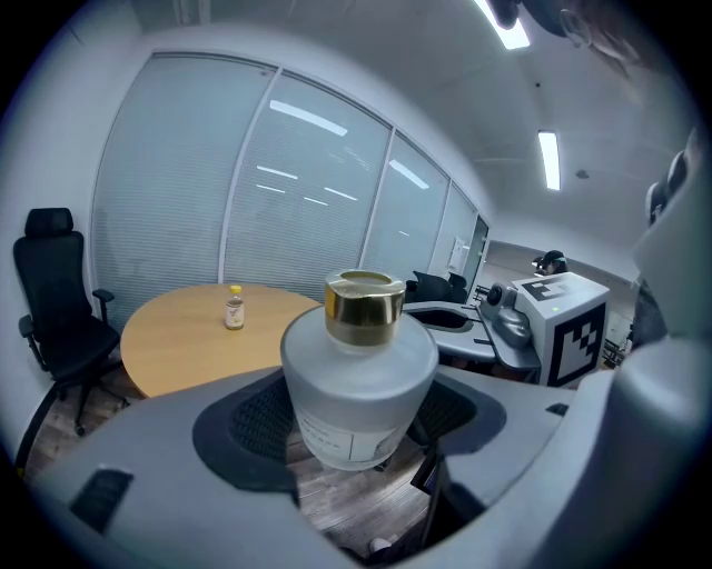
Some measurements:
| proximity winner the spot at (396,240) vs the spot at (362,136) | the spot at (362,136) |
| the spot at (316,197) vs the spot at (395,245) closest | the spot at (316,197) |
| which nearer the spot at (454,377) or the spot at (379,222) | the spot at (454,377) |
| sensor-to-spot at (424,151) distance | 146 cm |
